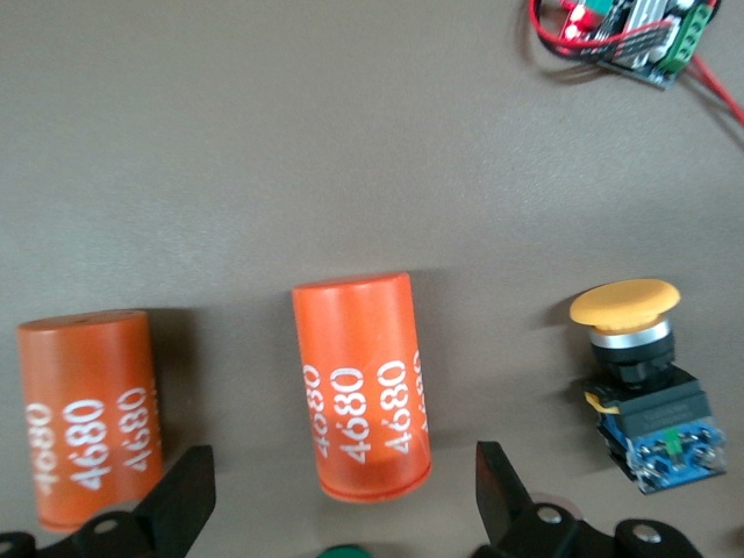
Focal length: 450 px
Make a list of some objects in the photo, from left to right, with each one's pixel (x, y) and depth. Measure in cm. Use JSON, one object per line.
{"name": "orange cylindrical battery", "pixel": [92, 419], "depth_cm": 17.1}
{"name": "orange cylindrical battery", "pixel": [360, 360], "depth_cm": 16.1}
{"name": "yellow push button switch", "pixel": [636, 305], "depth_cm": 16.9}

